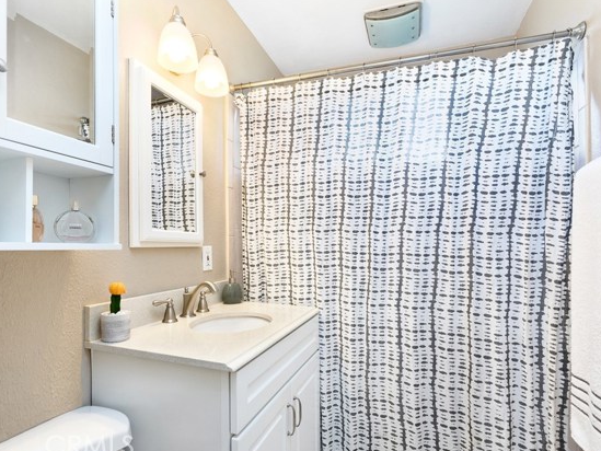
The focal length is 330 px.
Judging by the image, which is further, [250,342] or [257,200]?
[257,200]

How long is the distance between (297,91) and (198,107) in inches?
19.2

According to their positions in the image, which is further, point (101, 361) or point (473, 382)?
point (473, 382)

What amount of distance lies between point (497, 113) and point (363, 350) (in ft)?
3.78

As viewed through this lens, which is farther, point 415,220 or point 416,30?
point 416,30

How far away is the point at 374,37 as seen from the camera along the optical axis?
1.94 metres

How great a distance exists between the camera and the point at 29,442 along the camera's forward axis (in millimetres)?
756

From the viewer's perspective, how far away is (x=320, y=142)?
5.22 feet

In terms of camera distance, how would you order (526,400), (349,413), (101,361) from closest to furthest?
(101,361)
(526,400)
(349,413)

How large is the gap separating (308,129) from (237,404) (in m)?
1.23

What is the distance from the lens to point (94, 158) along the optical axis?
0.82 meters

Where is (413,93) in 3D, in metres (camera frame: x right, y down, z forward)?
(0.49, -0.58, 1.46)

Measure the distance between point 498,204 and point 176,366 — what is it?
1.29 metres

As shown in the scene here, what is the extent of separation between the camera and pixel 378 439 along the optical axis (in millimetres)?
1499

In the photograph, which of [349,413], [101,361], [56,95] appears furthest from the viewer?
[349,413]

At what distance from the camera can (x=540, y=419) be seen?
127 cm

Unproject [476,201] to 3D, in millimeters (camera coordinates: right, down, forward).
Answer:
(717, -96, 1358)

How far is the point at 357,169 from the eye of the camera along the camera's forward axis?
5.03ft

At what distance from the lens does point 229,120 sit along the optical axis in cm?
175

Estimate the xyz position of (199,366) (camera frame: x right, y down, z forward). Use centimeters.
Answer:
(-26, 36, 83)

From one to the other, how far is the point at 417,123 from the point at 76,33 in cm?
125

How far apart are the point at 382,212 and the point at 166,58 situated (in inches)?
42.7

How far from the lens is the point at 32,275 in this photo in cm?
83
